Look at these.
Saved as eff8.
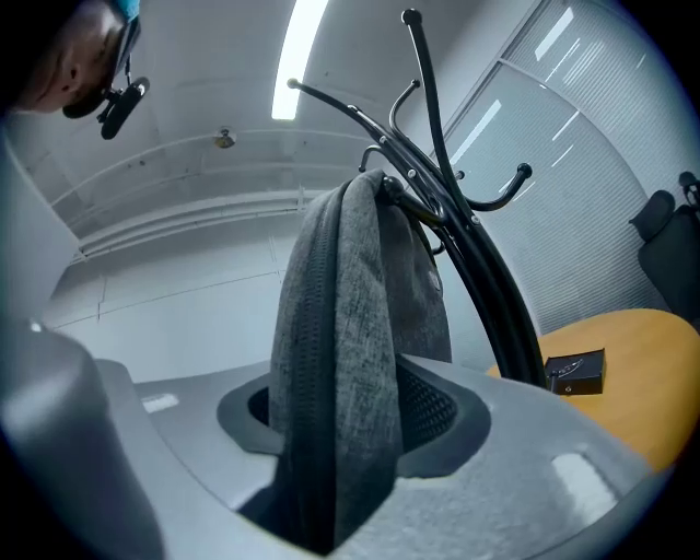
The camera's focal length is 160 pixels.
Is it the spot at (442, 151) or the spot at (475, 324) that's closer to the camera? spot at (442, 151)
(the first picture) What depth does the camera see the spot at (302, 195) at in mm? 1527
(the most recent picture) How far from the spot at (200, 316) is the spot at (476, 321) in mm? 2472
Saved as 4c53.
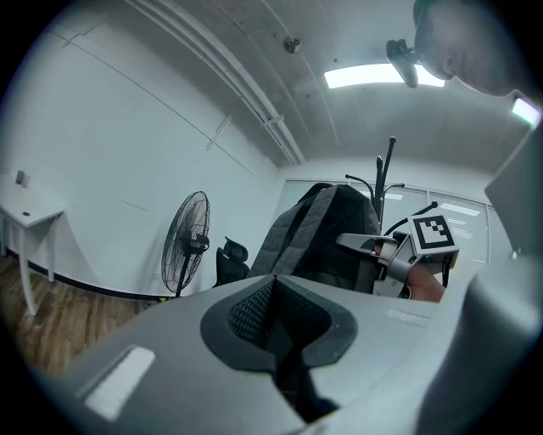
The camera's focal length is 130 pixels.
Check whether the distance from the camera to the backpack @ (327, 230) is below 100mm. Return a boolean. False
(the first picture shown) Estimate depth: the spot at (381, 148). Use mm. 233
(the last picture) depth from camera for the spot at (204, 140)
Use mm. 1271
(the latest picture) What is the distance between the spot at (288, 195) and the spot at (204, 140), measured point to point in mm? 1431
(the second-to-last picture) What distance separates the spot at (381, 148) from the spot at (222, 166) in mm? 2139
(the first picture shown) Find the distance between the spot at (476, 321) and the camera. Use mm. 1160
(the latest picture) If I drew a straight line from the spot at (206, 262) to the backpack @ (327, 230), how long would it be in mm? 1743
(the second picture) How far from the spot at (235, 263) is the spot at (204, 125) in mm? 1570
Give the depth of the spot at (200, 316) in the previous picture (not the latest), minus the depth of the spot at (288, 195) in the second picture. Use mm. -832
